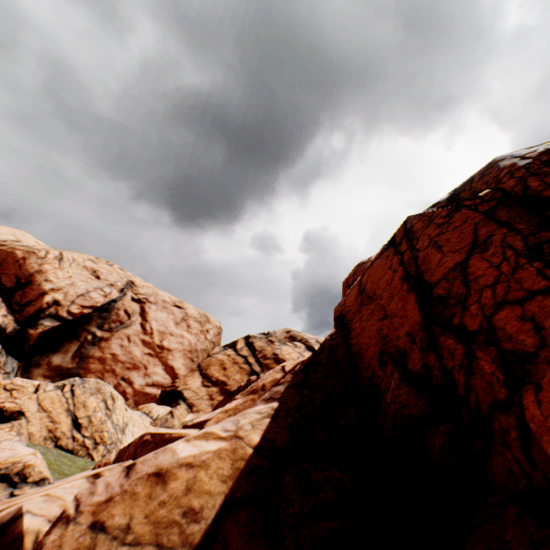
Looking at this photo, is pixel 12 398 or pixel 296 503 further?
pixel 12 398

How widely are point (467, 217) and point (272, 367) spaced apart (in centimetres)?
2921

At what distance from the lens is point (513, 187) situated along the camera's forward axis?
9.03 m

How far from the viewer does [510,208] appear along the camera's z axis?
869 centimetres

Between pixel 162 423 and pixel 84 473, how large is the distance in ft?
45.6

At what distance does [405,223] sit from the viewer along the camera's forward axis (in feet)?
41.7

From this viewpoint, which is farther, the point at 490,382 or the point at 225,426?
the point at 225,426

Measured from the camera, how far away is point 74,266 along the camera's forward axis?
105 ft

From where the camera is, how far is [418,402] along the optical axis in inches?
324

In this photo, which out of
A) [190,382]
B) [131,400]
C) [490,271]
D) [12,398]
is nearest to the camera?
[490,271]

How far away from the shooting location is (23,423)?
53.9ft

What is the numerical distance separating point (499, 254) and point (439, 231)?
113 inches

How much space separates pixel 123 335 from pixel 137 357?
121 inches

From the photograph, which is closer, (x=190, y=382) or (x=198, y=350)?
(x=190, y=382)

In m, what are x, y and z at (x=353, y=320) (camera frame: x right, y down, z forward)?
(3.64, 2.09, 12.73)

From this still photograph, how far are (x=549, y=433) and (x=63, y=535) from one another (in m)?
9.68

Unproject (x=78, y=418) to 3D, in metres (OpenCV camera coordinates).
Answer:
(-13.28, 9.73, 18.59)

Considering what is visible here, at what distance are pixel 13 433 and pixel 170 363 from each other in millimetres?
19582

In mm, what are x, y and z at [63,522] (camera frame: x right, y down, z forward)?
(-4610, 5377, 5984)

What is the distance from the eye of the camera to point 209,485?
6.63 m

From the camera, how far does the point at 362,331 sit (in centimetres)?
1186

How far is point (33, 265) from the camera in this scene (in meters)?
28.0

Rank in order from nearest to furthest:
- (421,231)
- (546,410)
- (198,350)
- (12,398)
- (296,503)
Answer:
(546,410), (296,503), (421,231), (12,398), (198,350)
